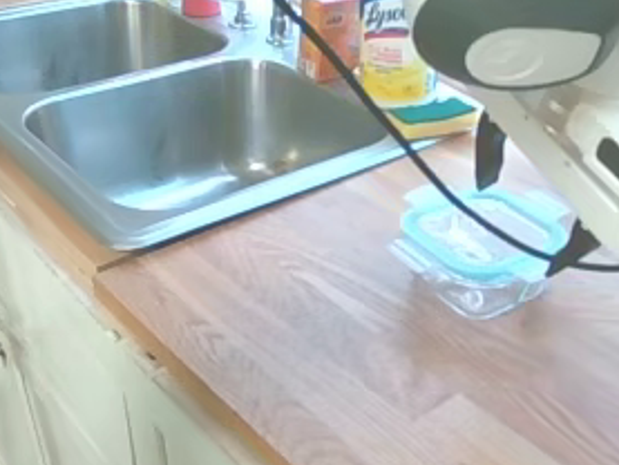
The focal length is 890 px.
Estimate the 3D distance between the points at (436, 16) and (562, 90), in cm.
12.1
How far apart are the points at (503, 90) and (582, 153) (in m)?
0.14
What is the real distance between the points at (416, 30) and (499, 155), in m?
0.24
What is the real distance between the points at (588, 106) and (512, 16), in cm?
11.7
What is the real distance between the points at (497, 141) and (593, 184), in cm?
11.1
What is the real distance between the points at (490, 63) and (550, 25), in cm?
3.9
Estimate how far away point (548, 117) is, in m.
0.55
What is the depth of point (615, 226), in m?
0.58
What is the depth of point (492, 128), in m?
0.68
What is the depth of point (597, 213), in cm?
59.5
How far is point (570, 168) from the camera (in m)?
0.60
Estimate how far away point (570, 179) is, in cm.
60.5
